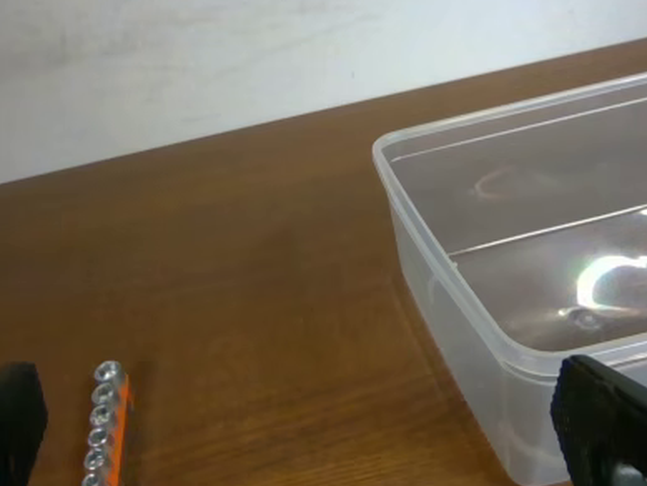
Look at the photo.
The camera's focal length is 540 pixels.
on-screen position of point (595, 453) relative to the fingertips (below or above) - below
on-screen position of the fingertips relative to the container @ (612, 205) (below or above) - below
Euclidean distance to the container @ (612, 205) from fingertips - 0.35 m
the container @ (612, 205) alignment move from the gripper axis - 0.22 m right, 0.10 m down
